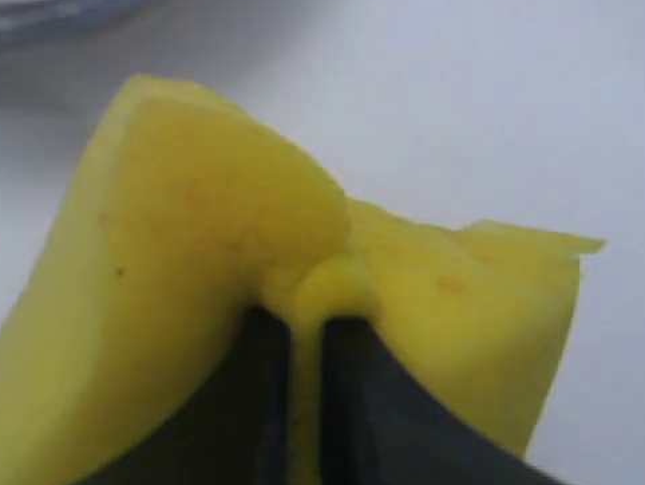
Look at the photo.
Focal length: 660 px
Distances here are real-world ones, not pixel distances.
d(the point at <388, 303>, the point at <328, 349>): 2.5 cm.
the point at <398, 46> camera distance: 19.7 cm.
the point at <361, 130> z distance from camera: 19.8 cm.
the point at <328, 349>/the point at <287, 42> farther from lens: The point at <287, 42>.
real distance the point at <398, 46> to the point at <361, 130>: 2.8 cm.
